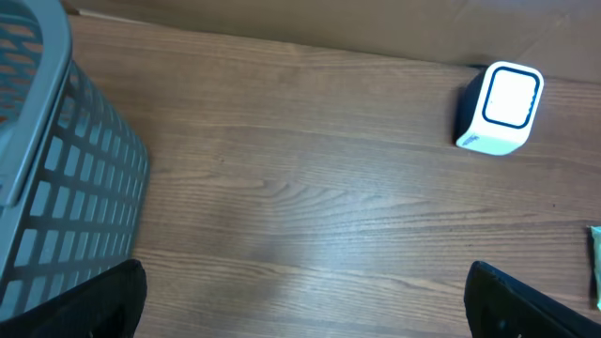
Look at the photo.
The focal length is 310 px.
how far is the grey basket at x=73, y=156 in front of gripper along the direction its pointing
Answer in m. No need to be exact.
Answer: Roughly 0.18 metres
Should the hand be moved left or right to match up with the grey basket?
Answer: Left
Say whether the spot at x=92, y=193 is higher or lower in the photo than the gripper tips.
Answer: Higher
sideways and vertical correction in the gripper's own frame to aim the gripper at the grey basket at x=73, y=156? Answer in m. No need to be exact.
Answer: 0.21 metres to the left, 0.04 metres down
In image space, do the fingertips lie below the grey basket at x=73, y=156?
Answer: Yes
